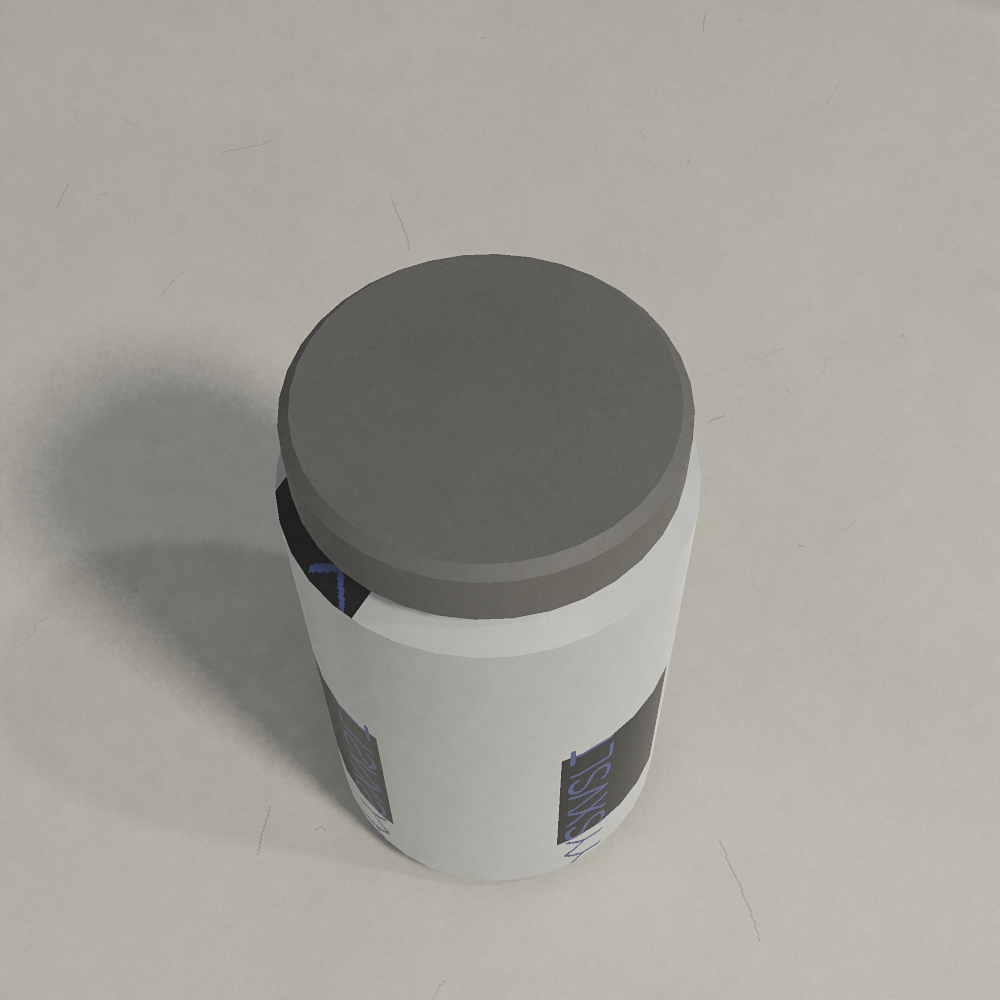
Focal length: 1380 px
Prompt: I'd like the distance from the camera to the jar at (490, 551). Report lengths in millimetres. Just the number.
Response: 205

Prompt: I'd like the distance from the camera to the point at (831, 259). Report lengths in millimetres. Just the number.
Response: 415

Prompt: I'd like the distance from the camera to the point at (747, 533). Report lengths in millimetres. Just the number.
Response: 360

Prompt: I'd like the distance from the camera to the point at (692, 55). Report lengths in millimetres. Just the number.
Response: 470

Prompt: I'd like the distance from the camera to the point at (956, 262). Report lengths in millimetres. Just the number.
Response: 414

